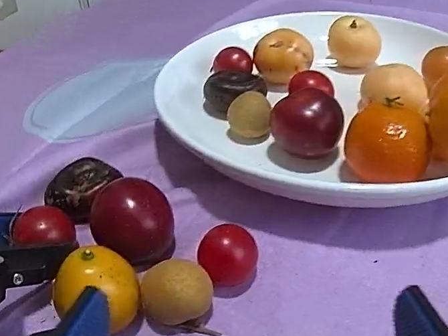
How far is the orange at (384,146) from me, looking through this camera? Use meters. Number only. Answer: 0.190
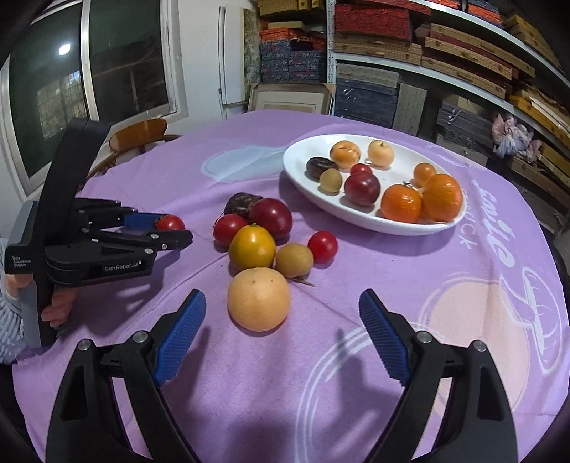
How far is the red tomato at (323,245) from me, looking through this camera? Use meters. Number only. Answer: 0.175
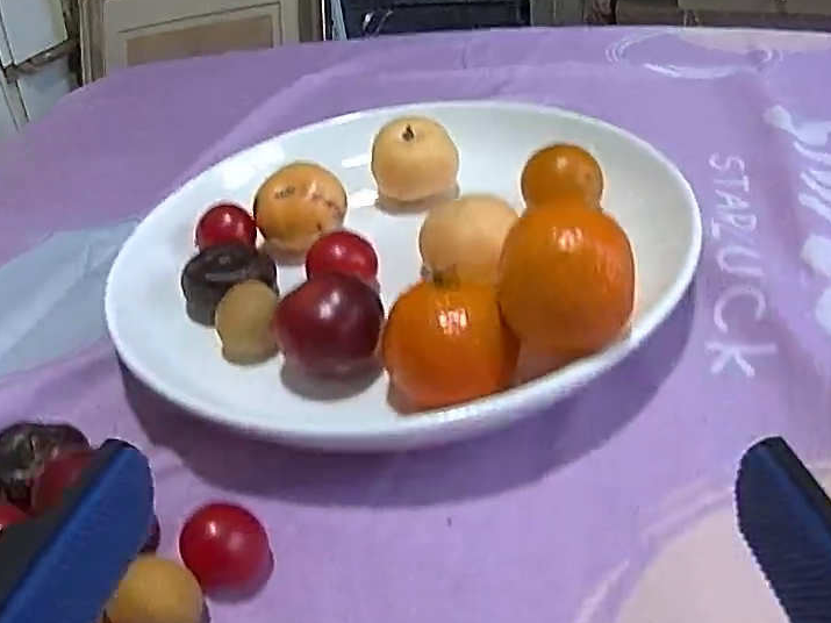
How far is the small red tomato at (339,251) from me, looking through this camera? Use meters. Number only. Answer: 0.295
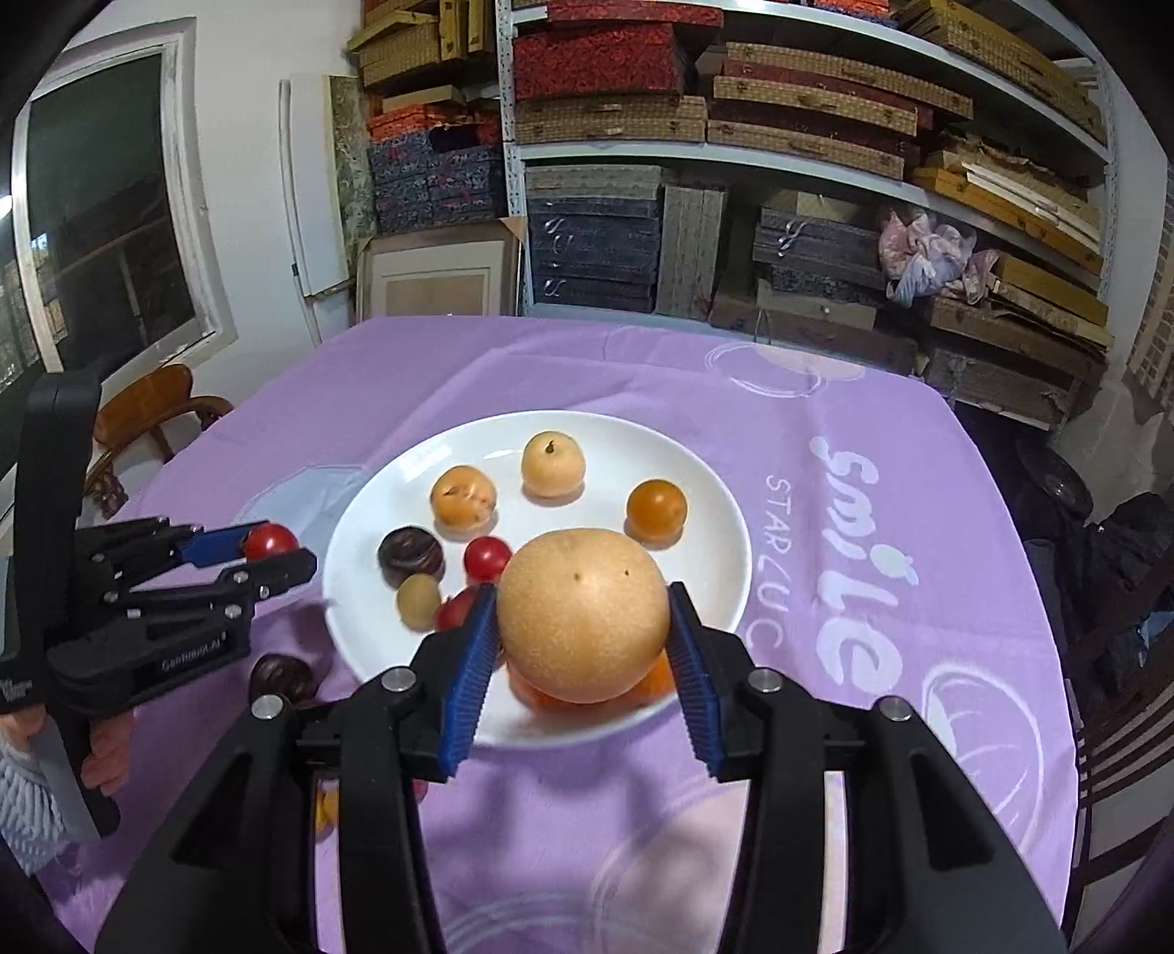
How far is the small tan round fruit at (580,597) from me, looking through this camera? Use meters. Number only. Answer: 0.099
